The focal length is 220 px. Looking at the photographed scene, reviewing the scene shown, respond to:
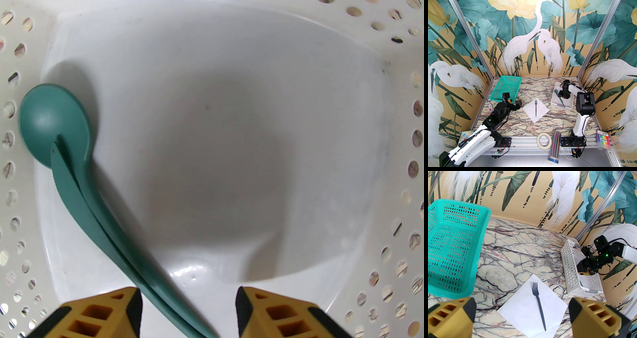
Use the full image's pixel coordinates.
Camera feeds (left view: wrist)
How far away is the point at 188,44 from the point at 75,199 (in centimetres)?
8.5

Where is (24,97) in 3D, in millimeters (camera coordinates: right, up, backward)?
(-79, 35, -76)

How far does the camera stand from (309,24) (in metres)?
0.072

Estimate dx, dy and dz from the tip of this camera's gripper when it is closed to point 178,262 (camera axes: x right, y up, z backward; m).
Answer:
(-0.008, 0.005, -0.011)

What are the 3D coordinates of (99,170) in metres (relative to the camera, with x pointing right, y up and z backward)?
(-0.041, 0.000, -0.095)

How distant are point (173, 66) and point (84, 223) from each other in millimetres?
82

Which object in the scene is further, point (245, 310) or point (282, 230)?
point (282, 230)

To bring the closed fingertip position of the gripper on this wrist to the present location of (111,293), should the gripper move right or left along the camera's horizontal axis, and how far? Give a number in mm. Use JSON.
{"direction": "left", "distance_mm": 35}

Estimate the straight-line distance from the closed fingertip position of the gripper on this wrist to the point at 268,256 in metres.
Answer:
0.036

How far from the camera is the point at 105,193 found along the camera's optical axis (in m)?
0.097

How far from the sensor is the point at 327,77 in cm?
7.7

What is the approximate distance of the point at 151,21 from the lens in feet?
0.260

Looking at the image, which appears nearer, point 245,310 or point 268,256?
point 245,310

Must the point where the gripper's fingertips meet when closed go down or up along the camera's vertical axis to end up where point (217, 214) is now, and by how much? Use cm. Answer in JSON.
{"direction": "up", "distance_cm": 3.0}

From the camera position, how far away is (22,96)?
7.7cm

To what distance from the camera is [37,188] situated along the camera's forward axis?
100 millimetres

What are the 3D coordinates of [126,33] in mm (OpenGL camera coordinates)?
(-29, 61, -81)

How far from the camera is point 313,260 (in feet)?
0.312

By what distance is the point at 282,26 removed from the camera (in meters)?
0.075

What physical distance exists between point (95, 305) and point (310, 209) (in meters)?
0.099

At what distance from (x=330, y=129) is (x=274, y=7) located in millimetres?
62

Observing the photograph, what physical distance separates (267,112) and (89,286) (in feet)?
0.446

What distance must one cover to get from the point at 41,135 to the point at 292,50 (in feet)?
0.393

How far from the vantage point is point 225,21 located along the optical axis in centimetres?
7.7
